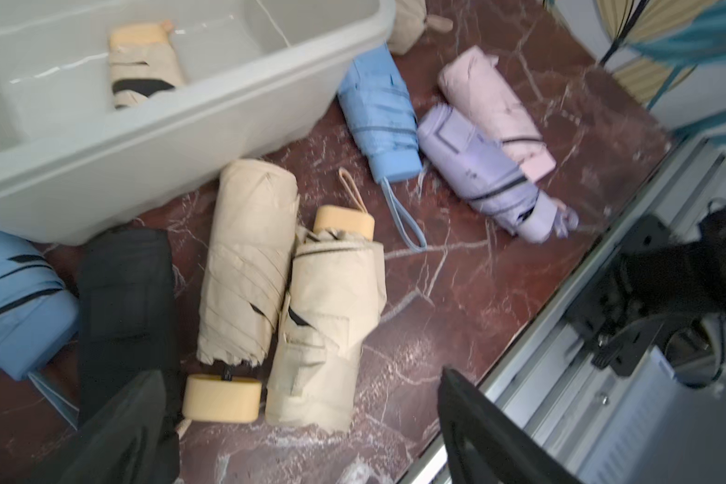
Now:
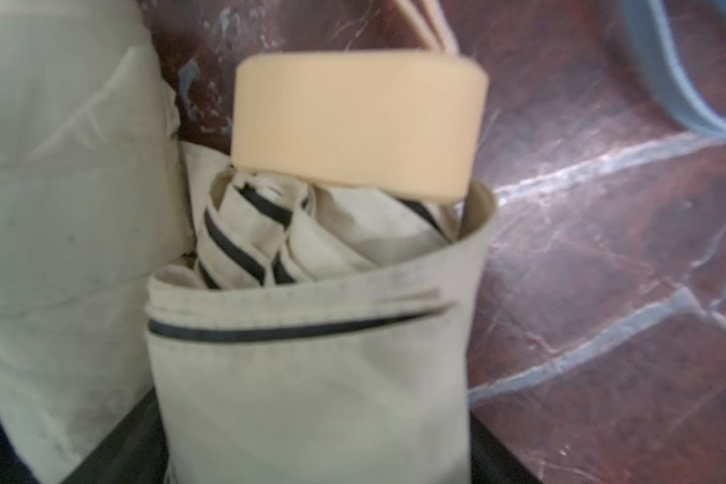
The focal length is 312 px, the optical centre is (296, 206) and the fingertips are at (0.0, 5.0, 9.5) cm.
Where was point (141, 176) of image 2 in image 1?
[294, 226]
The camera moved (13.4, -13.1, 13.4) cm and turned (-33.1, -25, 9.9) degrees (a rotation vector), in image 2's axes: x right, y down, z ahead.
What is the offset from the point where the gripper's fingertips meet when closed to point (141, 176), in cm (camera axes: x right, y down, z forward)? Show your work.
Match in image 1: (294, 226)
Lens distortion: small
Corrected for the turn = (294, 226) rotated by (33.1, 25, -9.9) degrees = (440, 4)
Disparity in x = 440 - 141 = 299 px
Pixels from centre = 440 - 296 = 144 px
Depth = (focal length · move right - pixels from centre · move ahead) / disparity = (312 · 13.4 - 144 · 13.4) / 299 = (4180.8 - 1929.6) / 299 = 2251.2 / 299 = 7.5 cm
Right of the camera = (x - centre x) · depth / focal length = (141 - 296) · 7.5 / 312 = -3.7 cm
Down from the camera = (y - centre y) · depth / focal length = (176 - 206) · 7.5 / 312 = -0.7 cm
From the fingertips = (right, down, depth) - fingertips = (-3.7, -0.7, 7.5) - (0.0, 5.0, 9.5) = (-3.7, -5.7, -2.0) cm
Would closing now pinch that exact spot? no
